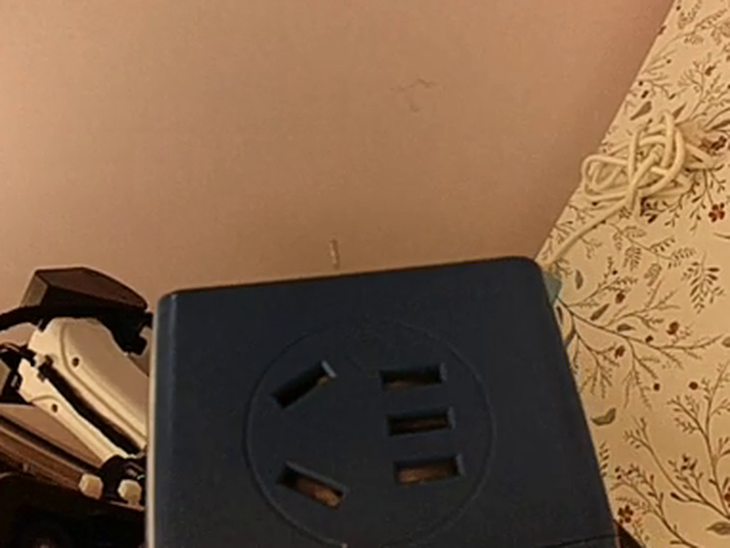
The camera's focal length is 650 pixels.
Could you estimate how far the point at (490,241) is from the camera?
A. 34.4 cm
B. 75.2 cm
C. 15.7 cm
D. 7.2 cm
B

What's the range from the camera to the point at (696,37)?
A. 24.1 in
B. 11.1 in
A

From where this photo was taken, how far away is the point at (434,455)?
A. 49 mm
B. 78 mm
B

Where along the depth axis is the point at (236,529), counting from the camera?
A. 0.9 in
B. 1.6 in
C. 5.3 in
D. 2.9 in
D

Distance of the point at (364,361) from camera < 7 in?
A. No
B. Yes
B

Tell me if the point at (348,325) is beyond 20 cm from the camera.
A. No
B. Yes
A

